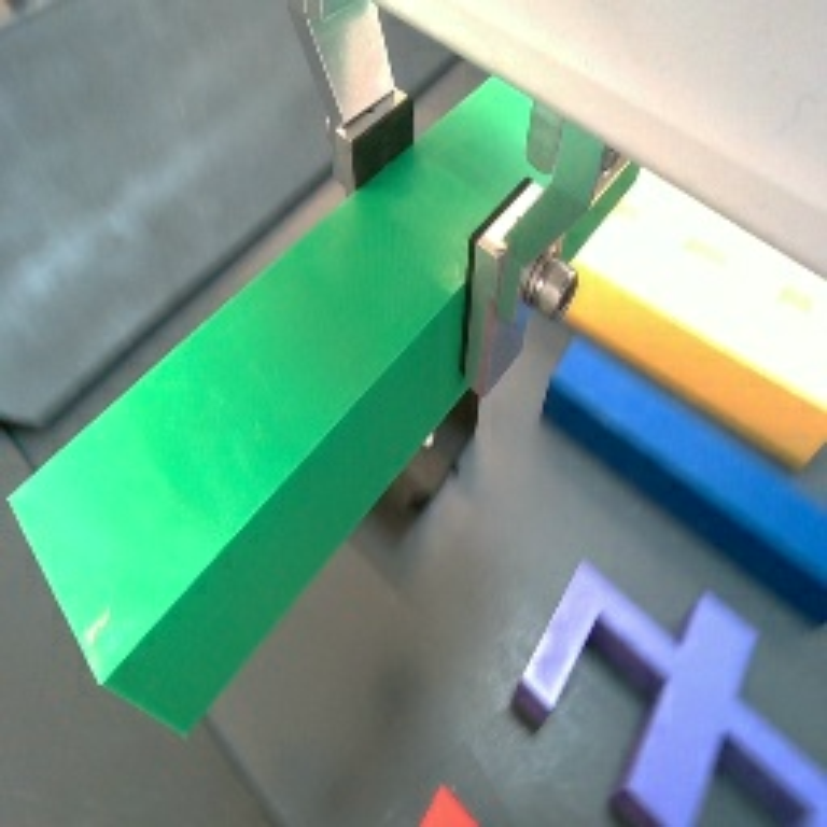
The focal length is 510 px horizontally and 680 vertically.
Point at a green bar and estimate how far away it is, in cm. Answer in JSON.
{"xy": [185, 521], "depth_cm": 8.5}
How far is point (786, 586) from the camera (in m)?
0.311
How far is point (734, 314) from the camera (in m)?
0.361
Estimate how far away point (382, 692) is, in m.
0.301
